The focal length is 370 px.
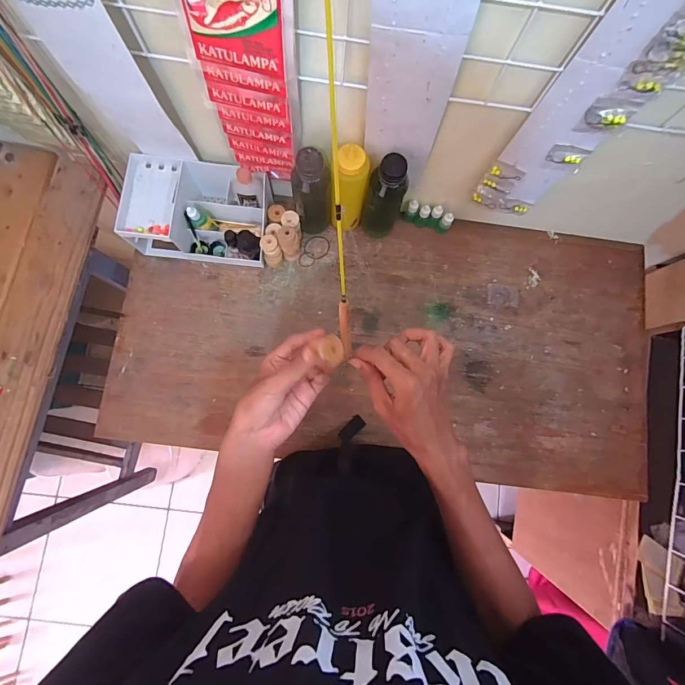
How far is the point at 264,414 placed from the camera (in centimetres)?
38.9

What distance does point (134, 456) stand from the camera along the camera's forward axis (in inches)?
39.01

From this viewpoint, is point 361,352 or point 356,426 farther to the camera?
point 356,426

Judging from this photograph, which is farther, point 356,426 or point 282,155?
point 356,426

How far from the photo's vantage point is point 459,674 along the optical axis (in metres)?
0.242

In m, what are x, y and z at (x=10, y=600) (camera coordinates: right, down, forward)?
(-1.100, 0.855, 1.227)

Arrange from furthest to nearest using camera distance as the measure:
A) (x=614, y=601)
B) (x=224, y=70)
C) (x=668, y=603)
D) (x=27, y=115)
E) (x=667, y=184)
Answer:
(x=614, y=601), (x=668, y=603), (x=667, y=184), (x=27, y=115), (x=224, y=70)

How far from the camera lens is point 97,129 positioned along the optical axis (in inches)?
23.42

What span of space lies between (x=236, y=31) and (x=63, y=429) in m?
1.069

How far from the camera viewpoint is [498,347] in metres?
0.699

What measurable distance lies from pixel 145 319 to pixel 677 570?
1112 millimetres

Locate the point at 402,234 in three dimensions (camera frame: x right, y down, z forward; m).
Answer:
(0.117, -0.212, 0.728)

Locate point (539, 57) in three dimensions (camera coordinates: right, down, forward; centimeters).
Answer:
(21.1, -30.4, 39.6)

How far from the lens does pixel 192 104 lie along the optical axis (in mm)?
539

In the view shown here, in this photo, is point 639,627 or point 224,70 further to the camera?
point 639,627

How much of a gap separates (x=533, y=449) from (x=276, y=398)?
51.5 cm

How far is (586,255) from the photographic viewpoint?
2.405ft

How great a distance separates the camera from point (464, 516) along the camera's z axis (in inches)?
14.90

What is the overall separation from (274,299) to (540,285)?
511 millimetres

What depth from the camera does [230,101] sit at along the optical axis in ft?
1.545

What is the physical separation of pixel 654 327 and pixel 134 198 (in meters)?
1.034

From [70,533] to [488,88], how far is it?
5.729 feet

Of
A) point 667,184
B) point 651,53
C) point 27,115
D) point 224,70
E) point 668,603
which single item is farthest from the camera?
point 668,603
